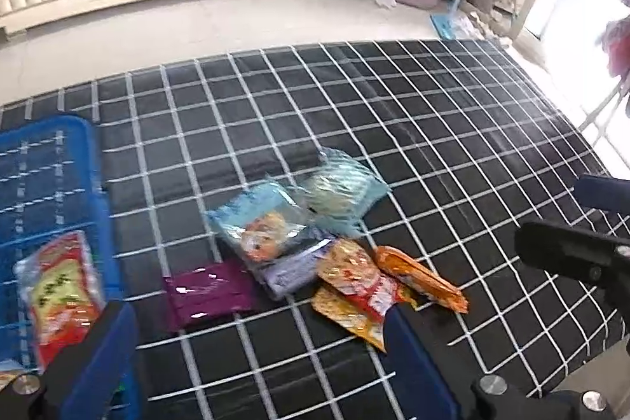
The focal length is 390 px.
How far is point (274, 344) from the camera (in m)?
0.32
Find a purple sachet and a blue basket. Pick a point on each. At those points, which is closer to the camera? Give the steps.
Purple sachet: pixel (213, 291), depth ≈ 33.6 cm
Blue basket: pixel (2, 193), depth ≈ 38.7 cm
Compare the depths: 33.6 < 38.7
Closer: purple sachet
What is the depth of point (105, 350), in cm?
9.1
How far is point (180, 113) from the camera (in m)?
0.47
